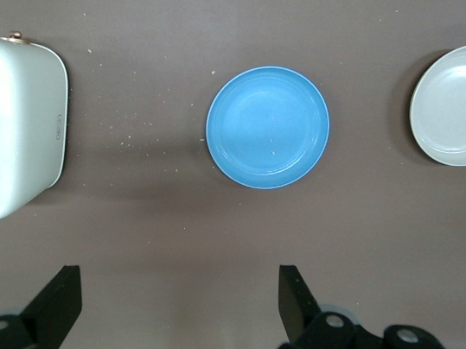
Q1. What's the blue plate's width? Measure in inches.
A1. 7.9

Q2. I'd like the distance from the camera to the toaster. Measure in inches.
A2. 14.9

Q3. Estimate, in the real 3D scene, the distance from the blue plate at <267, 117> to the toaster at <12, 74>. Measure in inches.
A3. 14.5

